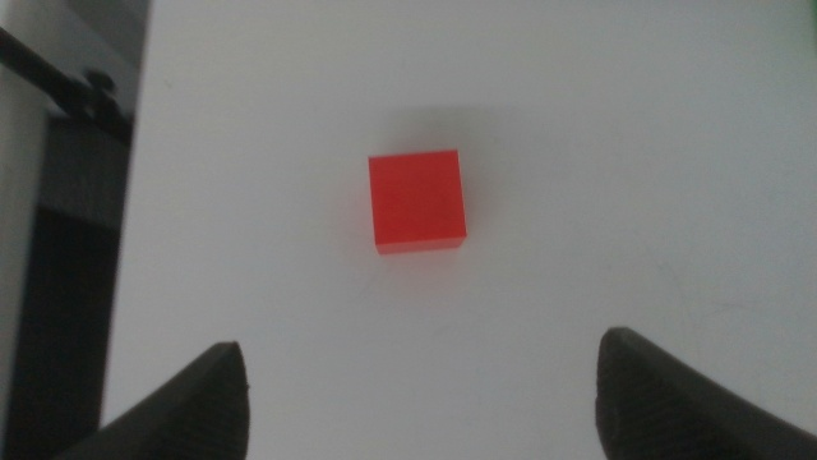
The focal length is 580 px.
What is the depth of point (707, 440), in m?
0.079
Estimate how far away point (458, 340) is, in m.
0.341
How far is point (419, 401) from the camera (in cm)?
33.4
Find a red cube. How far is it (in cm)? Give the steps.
Position in the image: (418, 210)
Edge pixels: (373, 206), (461, 197)
Size in the image = sqrt((461 - 373)^2 + (206 - 197)^2) = 88 px
Real size ≈ 4.7 cm
Depth = focal length * real size / size in the image = 580 * 4.7 / 88 = 31.0 cm
